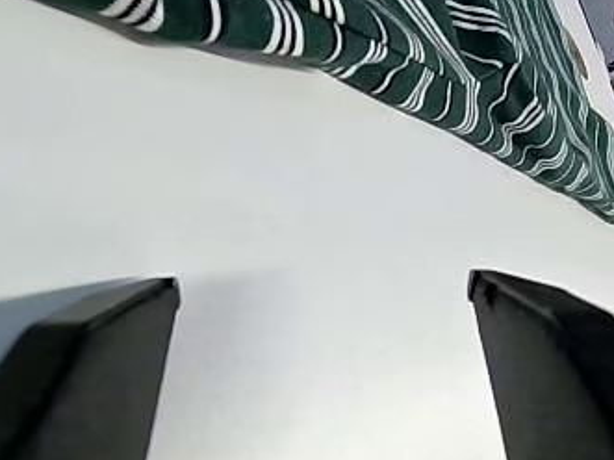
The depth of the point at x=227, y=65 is 16 centimeters.
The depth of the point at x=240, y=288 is 13 centimeters.
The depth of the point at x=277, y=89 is 17 centimeters.
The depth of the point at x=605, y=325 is 7 centimeters.
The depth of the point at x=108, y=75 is 13 centimeters.
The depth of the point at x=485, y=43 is 29 centimeters.
